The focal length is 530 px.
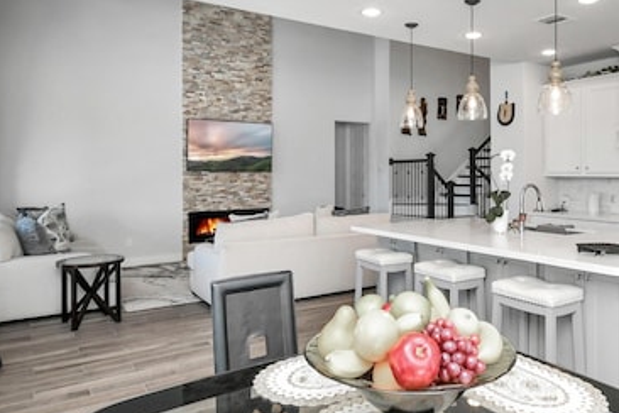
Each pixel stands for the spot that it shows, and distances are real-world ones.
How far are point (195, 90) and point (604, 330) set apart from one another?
684cm

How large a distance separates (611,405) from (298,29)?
8452mm

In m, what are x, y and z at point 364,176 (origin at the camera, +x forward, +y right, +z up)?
(9.81, 1.06, 0.57)

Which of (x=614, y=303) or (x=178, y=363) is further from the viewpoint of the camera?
(x=178, y=363)

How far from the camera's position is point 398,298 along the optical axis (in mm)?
1136

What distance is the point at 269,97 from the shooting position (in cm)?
875

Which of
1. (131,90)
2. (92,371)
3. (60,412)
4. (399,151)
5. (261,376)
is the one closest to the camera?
(261,376)

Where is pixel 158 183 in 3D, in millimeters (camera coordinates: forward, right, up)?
(7990, -2124, 354)

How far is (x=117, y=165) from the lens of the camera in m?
7.72

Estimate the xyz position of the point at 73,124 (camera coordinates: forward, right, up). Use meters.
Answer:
(7.46, -3.06, 1.11)

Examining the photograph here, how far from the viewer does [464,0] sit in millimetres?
3842

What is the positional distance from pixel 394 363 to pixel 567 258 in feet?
6.73

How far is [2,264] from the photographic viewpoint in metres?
5.03

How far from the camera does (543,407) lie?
1285 millimetres

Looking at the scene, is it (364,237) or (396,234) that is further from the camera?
(364,237)

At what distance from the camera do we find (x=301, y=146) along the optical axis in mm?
9040

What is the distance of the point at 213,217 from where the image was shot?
27.3ft

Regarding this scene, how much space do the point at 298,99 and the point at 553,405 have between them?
26.5 ft

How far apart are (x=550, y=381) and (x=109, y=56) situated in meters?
7.52

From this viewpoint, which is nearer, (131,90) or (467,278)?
(467,278)

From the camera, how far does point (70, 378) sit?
3726 millimetres

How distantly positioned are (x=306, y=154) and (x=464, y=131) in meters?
3.58

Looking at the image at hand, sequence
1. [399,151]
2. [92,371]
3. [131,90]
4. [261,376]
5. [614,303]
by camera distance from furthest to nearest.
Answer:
[399,151]
[131,90]
[92,371]
[614,303]
[261,376]
